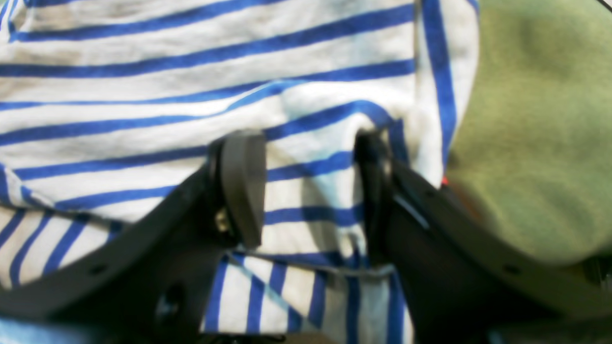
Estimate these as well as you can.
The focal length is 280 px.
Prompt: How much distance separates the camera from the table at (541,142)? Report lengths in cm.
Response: 12.1 centimeters

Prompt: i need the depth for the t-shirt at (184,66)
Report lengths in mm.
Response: 138 millimeters

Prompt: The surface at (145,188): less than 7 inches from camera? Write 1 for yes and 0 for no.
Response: 1

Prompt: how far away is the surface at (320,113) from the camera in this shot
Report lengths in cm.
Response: 10.5 centimeters

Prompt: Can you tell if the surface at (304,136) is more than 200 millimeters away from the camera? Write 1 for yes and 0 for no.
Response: 0

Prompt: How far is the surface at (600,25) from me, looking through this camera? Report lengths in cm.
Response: 12.9 centimeters

